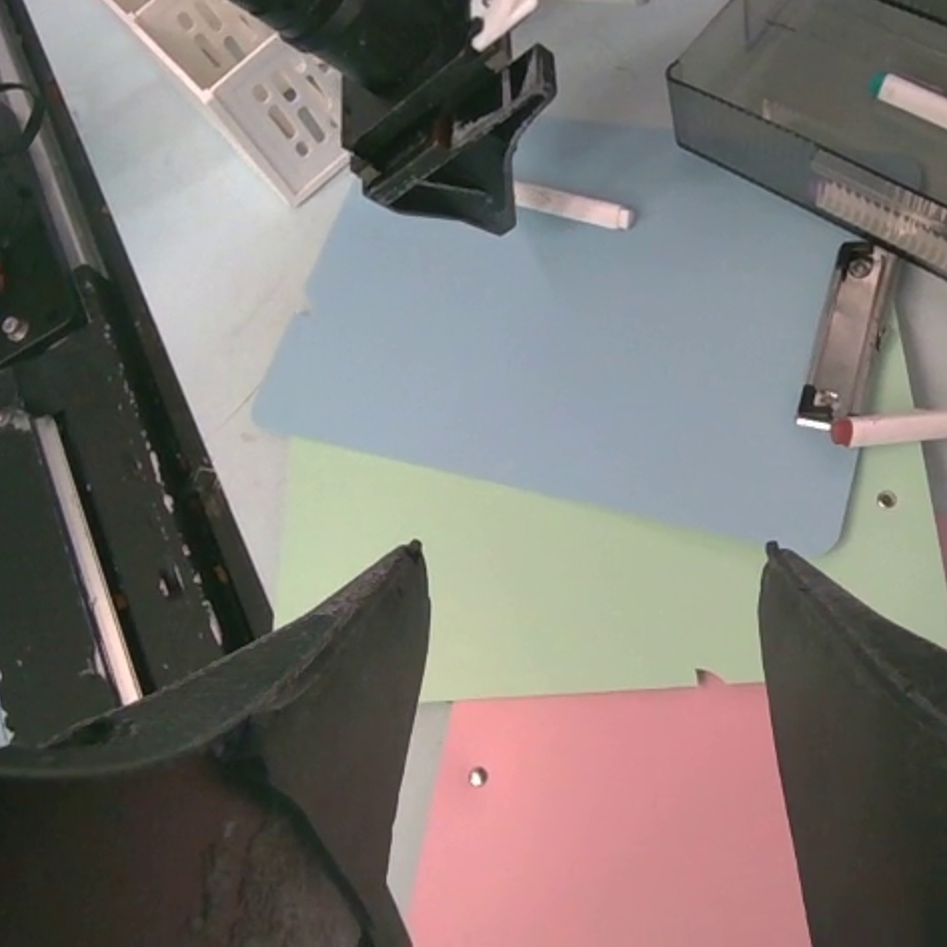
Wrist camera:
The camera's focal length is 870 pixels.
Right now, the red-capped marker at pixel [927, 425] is 10.4 inches from the gripper tips.
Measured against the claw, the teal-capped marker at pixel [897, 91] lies right.
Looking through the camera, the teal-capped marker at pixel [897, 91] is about 17.1 inches away.
